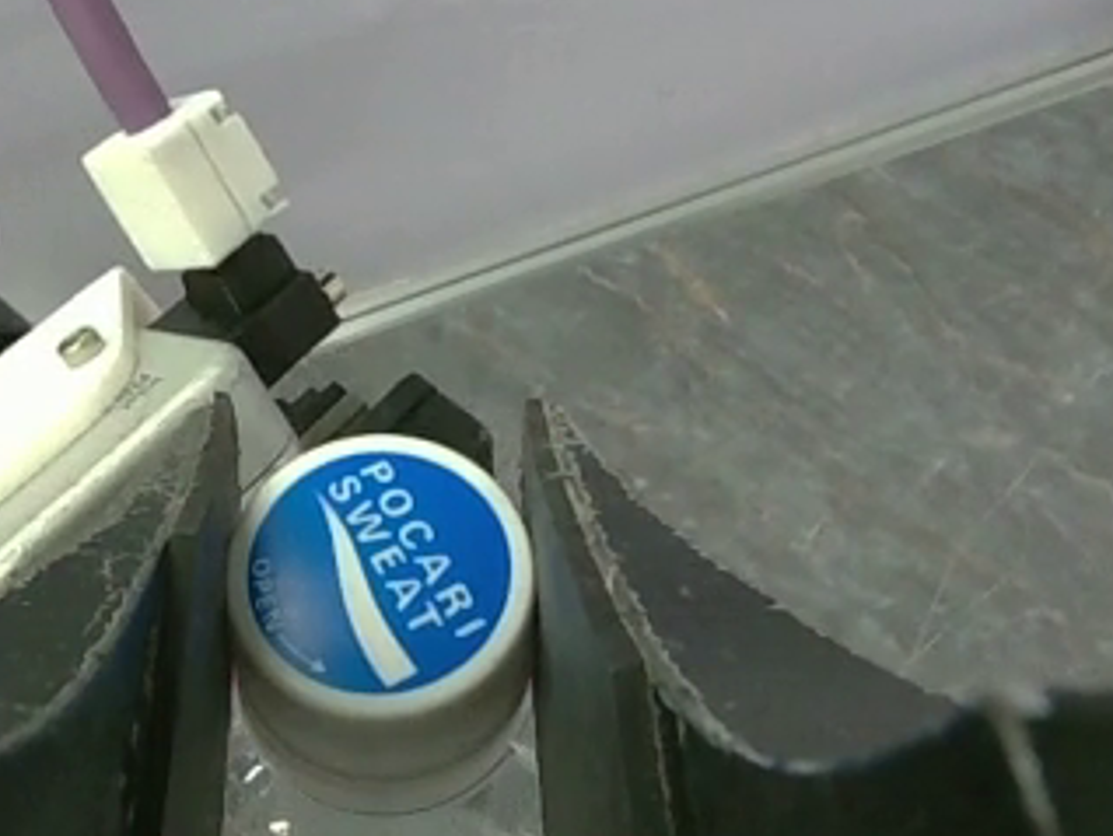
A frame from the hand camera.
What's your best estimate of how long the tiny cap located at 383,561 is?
3.0 cm

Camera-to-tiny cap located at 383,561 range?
10.8 cm

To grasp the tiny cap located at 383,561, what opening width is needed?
1.9 cm

